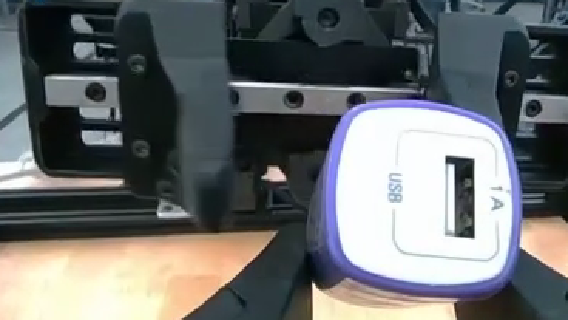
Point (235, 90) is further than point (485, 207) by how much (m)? Point (235, 90) sits 0.08 m further back.
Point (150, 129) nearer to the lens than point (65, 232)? Yes
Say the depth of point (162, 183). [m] 0.15 m.
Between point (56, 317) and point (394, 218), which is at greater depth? Point (56, 317), it's more distant.
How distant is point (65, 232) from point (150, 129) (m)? Estimated: 0.41 m.
